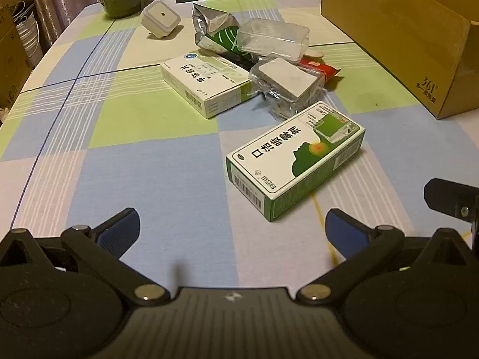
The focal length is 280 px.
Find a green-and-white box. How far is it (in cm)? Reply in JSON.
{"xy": [275, 170], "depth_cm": 20.9}
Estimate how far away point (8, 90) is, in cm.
91.4
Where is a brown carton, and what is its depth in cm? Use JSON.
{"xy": [451, 46], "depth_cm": 22.5}
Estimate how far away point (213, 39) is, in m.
0.352
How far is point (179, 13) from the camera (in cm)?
55.3
